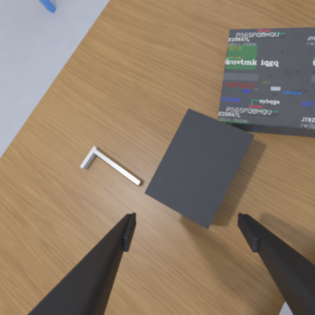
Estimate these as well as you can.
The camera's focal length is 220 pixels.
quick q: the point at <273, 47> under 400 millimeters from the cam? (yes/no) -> yes
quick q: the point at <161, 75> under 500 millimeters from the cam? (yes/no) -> yes
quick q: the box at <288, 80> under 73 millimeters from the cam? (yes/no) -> no
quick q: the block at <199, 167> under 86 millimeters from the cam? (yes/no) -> no
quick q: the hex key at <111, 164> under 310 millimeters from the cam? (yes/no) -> yes
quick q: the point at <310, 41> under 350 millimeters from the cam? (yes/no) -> yes
